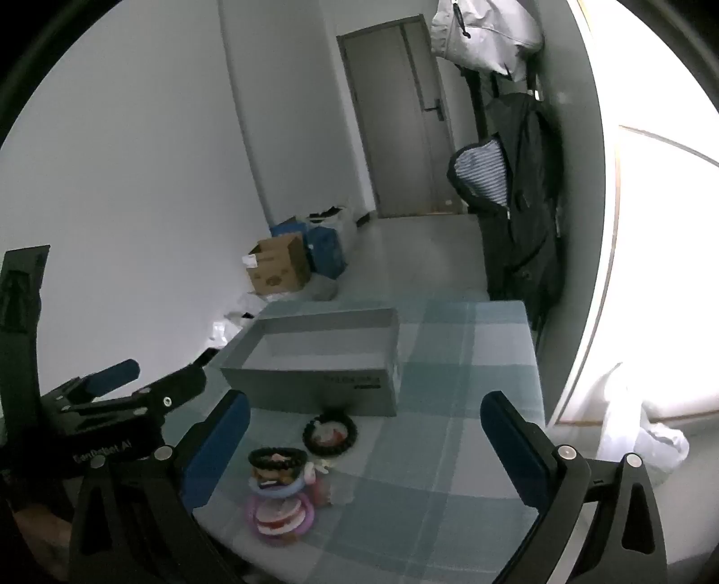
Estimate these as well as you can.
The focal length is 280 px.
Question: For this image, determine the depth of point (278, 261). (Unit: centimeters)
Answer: 121.0 centimeters.

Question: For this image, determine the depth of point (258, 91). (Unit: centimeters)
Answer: 117.2 centimeters.

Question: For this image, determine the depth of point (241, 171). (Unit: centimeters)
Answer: 119.7 centimeters.

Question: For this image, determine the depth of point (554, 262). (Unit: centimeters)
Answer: 42.4 centimeters.

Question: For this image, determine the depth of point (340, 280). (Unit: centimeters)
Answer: 159.8 centimeters.

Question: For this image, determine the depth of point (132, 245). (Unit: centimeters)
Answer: 74.4 centimeters.

